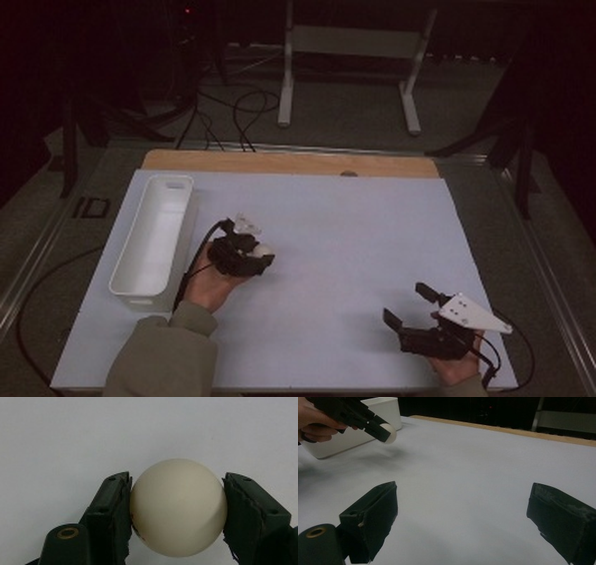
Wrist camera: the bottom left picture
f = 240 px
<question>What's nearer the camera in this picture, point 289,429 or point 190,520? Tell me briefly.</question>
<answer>Point 190,520 is closer to the camera.</answer>
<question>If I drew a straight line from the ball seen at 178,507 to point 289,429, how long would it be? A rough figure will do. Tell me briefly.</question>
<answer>They're about 17cm apart.</answer>
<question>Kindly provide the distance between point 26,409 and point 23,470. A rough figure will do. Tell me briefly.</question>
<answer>About 6cm apart.</answer>
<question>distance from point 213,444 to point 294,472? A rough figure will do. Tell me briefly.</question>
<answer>Roughly 6cm in a straight line.</answer>
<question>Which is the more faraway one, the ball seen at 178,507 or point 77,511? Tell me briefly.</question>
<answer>Point 77,511 sits farther back.</answer>
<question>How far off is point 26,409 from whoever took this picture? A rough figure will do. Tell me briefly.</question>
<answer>I'd estimate 20cm.</answer>
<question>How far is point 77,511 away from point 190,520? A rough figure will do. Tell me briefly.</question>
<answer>roughly 11cm</answer>
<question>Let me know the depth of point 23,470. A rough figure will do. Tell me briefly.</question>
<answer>Approximately 18cm.</answer>
